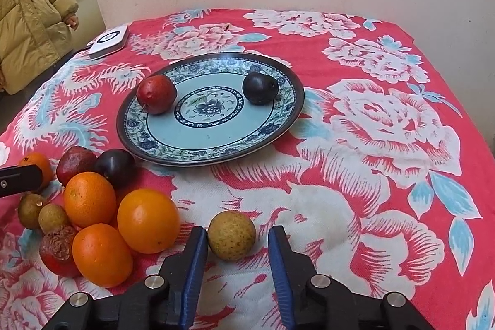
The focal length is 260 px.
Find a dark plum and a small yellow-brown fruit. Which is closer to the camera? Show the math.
Dark plum: at (260, 88), depth ≈ 18.1 cm
Small yellow-brown fruit: at (231, 235), depth ≈ 11.3 cm
Compare the depths: 11.3 < 18.1
Closer: small yellow-brown fruit
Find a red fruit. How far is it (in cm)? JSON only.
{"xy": [157, 93], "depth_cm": 18.1}
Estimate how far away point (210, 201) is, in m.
0.15
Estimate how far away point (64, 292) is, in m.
0.11
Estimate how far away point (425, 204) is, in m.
0.13
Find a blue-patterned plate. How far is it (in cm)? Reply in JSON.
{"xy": [205, 155], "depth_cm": 15.9}
